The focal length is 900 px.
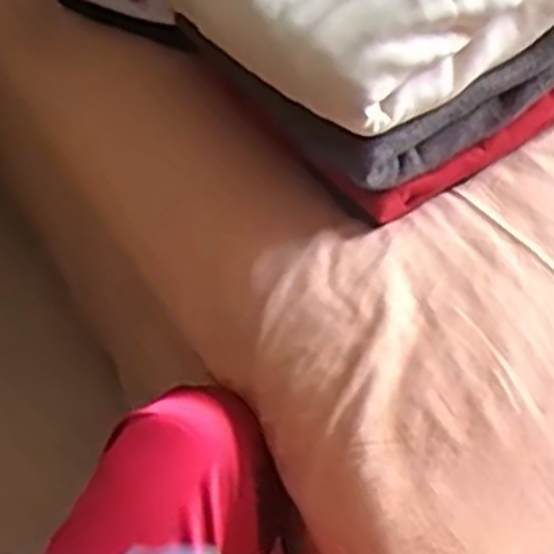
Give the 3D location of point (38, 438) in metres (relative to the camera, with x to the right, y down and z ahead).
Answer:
(-0.400, 0.273, 1.609)

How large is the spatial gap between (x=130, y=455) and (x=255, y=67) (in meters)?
0.30

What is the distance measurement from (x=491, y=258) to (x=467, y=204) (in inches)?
2.56

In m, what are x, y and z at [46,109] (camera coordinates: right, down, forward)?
(-0.292, -0.216, 1.197)

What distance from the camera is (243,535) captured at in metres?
0.61

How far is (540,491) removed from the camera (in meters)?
0.53

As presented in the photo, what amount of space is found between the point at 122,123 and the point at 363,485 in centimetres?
70.9

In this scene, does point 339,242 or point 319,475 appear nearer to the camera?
point 319,475

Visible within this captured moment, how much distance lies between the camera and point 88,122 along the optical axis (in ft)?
3.86

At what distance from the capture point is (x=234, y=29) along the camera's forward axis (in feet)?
2.32

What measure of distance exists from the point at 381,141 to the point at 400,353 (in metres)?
0.15

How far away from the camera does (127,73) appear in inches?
41.22

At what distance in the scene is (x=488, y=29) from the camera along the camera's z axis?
2.131 ft

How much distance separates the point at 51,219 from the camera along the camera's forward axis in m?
1.38

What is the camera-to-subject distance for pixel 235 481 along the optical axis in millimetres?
608

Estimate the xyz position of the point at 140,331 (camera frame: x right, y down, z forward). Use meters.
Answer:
(-0.208, 0.083, 1.439)

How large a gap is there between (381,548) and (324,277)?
0.21 meters

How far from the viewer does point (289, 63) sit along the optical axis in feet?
2.12

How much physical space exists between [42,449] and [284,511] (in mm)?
1061

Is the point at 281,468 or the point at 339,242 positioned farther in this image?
the point at 339,242
